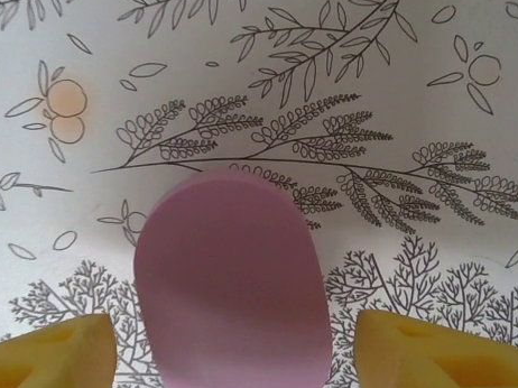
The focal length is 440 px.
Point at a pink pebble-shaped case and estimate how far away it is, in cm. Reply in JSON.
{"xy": [232, 301], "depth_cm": 9.1}
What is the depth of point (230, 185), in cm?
9.0
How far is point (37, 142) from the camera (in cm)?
11.3
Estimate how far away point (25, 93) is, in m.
0.112
